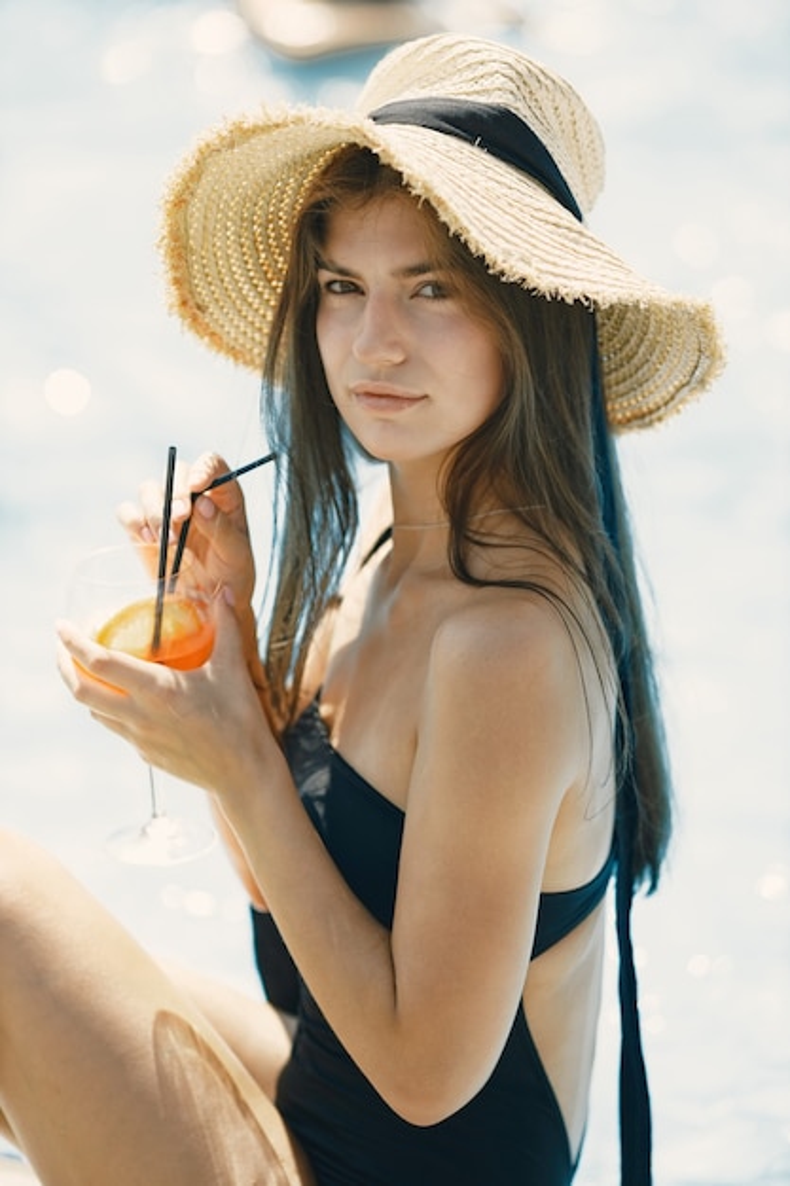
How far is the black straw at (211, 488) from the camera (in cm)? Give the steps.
Opposite edges: (275, 453), (168, 586)
True size: about 11.3 cm
Apparent size = sqrt((275 - 168)^2 + (586 - 453)^2) = 171 px
Focal length: about 2940 px
Distance from the camera = focal length * true size / apparent size = 2940 * 11.3 / 171 = 194.3 cm
